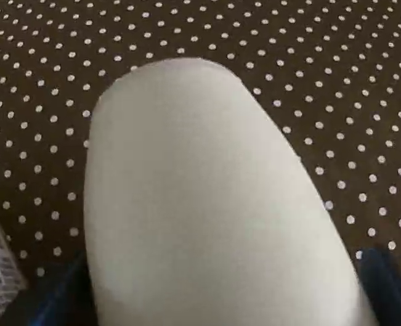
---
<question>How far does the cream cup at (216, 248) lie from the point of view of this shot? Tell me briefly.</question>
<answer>Roughly 3.3 in.</answer>
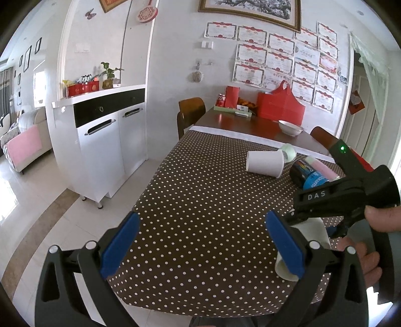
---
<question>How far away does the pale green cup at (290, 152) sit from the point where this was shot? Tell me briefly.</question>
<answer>17.4 in.</answer>
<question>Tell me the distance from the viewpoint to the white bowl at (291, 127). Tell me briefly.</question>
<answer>31.1 in from the camera.</answer>
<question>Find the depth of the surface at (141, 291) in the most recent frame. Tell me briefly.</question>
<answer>It's roughly 5.3 in from the lens.</answer>
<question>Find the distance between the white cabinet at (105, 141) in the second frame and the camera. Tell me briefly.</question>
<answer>About 39.0 in from the camera.</answer>
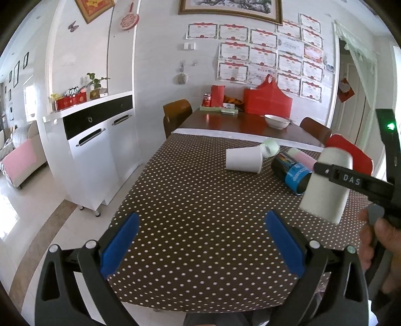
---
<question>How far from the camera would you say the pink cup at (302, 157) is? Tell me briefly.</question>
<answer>Close to 14.6 in.</answer>
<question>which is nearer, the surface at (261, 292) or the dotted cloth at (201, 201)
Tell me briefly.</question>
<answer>The surface at (261, 292) is nearer.</answer>
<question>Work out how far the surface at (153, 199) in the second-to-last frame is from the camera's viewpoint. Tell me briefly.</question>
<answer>I'd estimate 10.6 in.</answer>
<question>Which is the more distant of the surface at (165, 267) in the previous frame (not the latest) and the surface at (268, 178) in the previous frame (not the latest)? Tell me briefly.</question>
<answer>That would be the surface at (268, 178) in the previous frame (not the latest).</answer>
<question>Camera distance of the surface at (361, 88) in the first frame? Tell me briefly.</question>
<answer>7.5 in, roughly.</answer>
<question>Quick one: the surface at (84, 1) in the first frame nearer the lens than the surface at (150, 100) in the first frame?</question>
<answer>Nope.</answer>
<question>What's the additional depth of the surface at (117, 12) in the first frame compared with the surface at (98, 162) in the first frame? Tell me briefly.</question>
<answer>Estimated 3.9 in.</answer>
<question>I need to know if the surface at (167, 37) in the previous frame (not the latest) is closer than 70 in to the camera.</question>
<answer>Yep.</answer>
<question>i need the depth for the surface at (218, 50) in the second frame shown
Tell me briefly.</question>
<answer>Around 43.6 in.</answer>
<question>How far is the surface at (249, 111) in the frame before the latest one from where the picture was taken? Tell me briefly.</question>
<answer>It's 47.2 in away.</answer>
